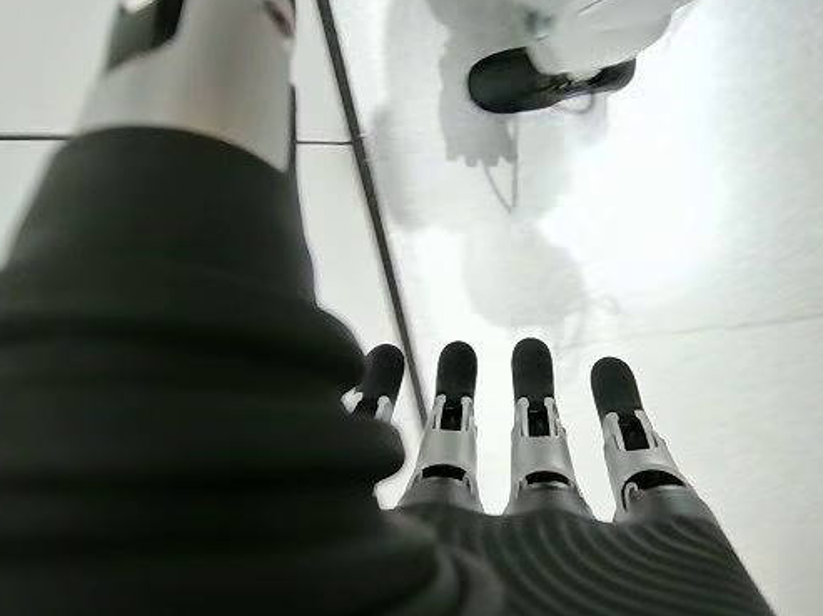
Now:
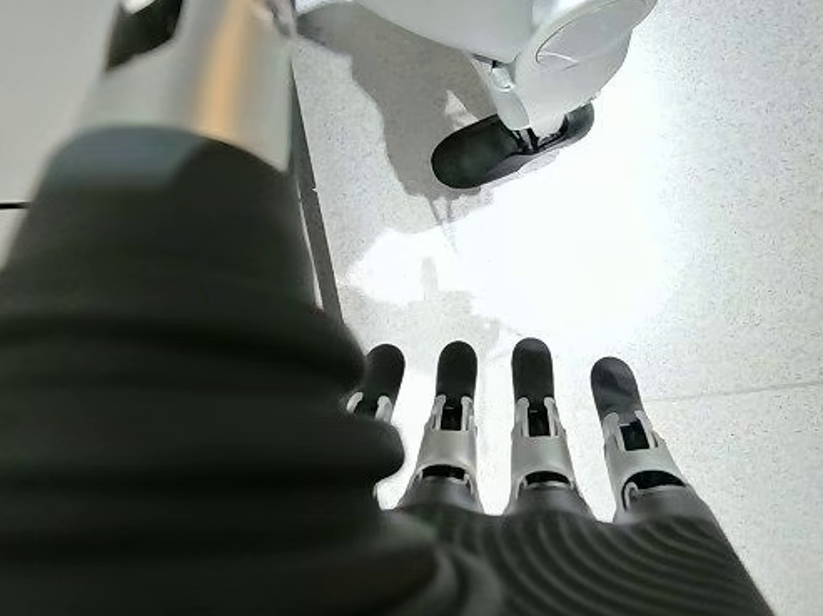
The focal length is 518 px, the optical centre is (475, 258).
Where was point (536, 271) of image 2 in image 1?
[576, 201]
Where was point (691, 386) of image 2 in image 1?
[737, 313]
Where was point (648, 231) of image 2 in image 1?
[694, 155]
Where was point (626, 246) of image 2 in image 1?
[670, 172]
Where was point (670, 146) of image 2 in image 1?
[719, 62]
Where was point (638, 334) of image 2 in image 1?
[681, 262]
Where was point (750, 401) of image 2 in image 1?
[800, 328]
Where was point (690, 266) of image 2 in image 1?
[738, 190]
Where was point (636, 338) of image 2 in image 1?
[680, 266]
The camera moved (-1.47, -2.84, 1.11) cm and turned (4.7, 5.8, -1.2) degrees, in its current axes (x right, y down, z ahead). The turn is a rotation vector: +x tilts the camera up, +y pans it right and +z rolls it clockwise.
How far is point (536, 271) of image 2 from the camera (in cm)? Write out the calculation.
Match in image 1: (576, 201)
Lens distortion: small
Without the rotation = (576, 201) rotated by (-4.7, -5.8, 1.2) degrees = (523, 246)
Disparity in y = 246 - 271 = -25 px
Pixels from centre = 246 - 258 = -12 px
Depth = (focal length * move down - pixels from centre * move ahead) / disparity = (518 * (-2.84) - (-12) * 1.11) / (-25) = (-1471.12 - (-13.32)) / (-25) = -1457.8 / (-25) = 58.3 cm
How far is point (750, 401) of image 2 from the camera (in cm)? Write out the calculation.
Match in image 1: (800, 328)
Lens distortion: too large to triangulate
Estimated depth ≈ 59.7 cm
